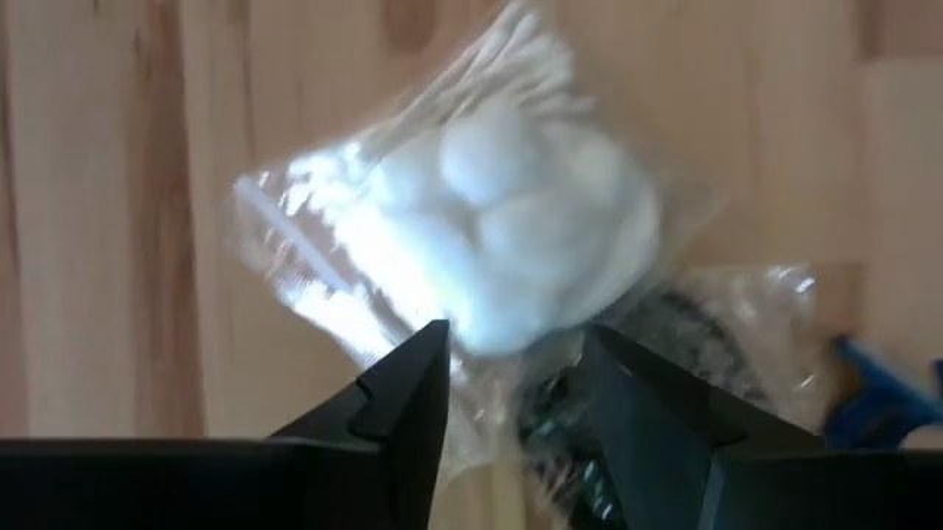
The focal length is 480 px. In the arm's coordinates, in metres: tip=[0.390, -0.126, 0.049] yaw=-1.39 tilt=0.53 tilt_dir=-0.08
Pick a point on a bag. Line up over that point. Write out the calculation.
Bag: pixel (486, 273)
Where the gripper would land: (501, 351)
Offset right in the image ≈ -0.004 m
Offset up in the image ≈ 0.020 m
Image right, in the arm's axes = (cos(yaw), sin(yaw)) = (cos(-1.39), sin(-1.39)) = (0.180, -0.984)
Image up, in the arm's axes = (-sin(yaw), cos(yaw)) = (0.984, 0.180)
Move = offset right × image right + offset up × image up = -0.004 × (0.180, -0.984) + 0.020 × (0.984, 0.180) = (0.019, 0.008) m
New position = tip + move = (0.390, -0.126) + (0.019, 0.008) = (0.409, -0.118) m
Distance to move = √(0.019² + 0.008²) = 0.021 m
Lined up before moving (within 0.02 m)? 0.021 ≥ 0.02, so no
